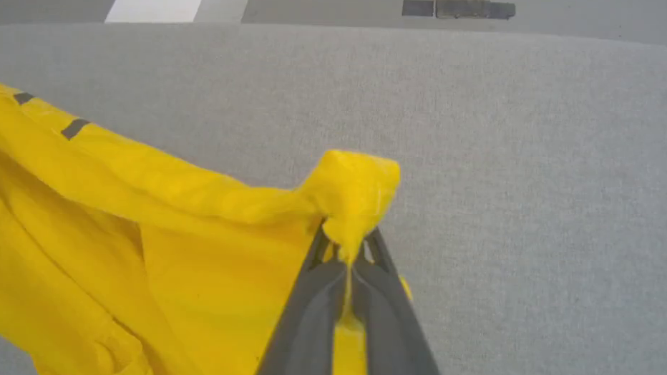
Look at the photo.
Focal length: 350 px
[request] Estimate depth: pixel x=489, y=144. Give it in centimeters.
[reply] 29.7cm
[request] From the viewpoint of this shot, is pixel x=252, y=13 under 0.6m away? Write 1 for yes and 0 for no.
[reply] 0
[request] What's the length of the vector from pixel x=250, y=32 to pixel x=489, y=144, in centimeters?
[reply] 27.9cm
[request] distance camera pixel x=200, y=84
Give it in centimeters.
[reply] 36.2cm
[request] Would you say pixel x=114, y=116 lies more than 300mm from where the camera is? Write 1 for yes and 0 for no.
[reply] 1
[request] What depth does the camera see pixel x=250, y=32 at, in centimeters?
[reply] 39.1cm
